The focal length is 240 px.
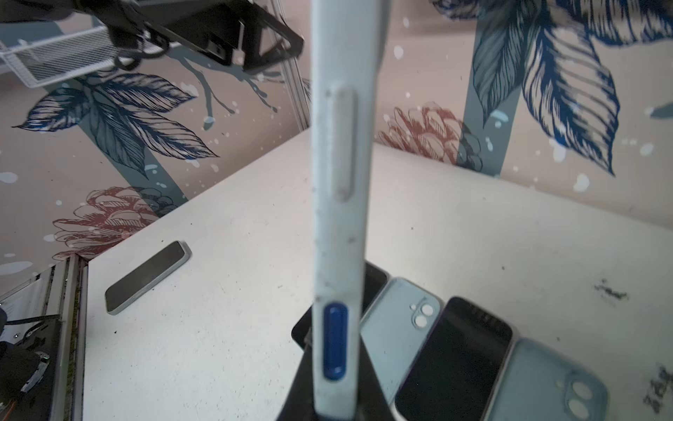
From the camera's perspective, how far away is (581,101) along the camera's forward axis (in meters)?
0.336

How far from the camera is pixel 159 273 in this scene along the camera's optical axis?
0.459m

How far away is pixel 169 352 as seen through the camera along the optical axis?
1.152 ft

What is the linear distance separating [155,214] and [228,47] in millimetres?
596

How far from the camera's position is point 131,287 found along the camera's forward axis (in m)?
0.450

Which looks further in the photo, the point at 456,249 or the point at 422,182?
the point at 422,182

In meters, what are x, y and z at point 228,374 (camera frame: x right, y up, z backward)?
(-0.142, -0.207, -0.312)

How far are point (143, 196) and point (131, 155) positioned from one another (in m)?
0.105

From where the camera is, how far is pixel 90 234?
0.595 metres

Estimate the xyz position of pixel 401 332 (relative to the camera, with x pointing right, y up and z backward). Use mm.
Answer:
(83, -149, -301)

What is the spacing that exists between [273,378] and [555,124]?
53.7 cm

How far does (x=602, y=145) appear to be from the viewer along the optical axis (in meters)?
0.343

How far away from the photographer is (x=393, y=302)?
328mm

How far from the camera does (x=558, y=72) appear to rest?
0.339m

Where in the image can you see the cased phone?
(338, 218)

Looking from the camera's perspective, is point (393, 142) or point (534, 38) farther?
point (393, 142)

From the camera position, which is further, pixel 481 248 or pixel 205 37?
pixel 481 248

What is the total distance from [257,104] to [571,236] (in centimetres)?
80.4
